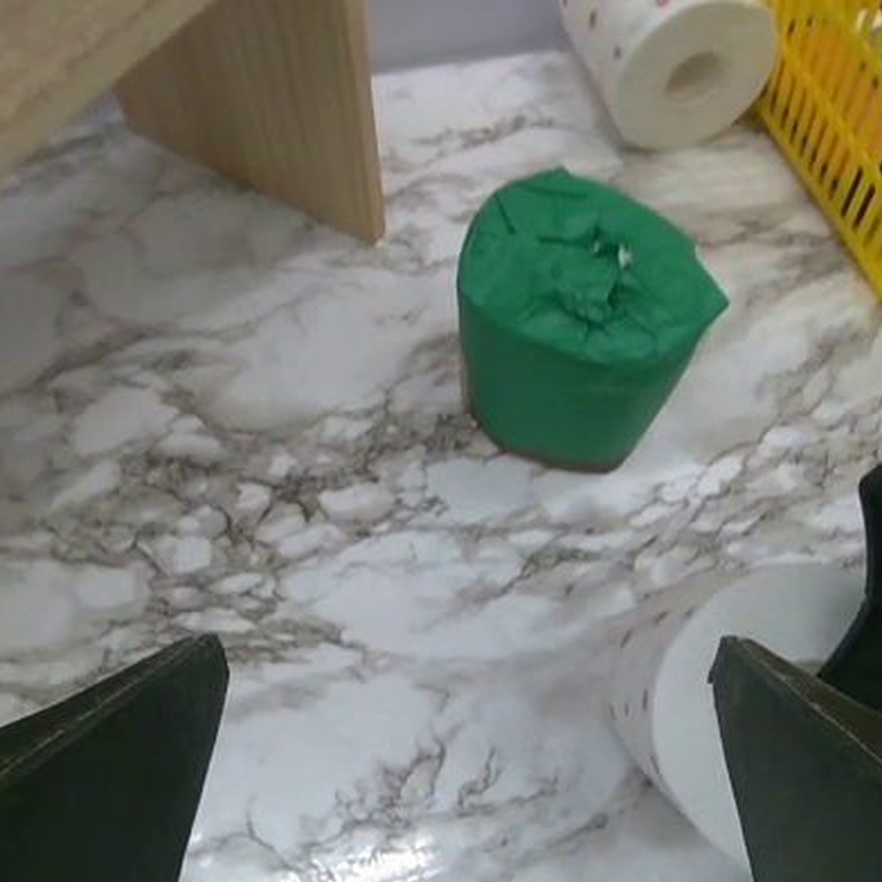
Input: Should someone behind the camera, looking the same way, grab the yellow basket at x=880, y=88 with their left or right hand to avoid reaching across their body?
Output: right
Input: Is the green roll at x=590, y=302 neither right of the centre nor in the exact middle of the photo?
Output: no
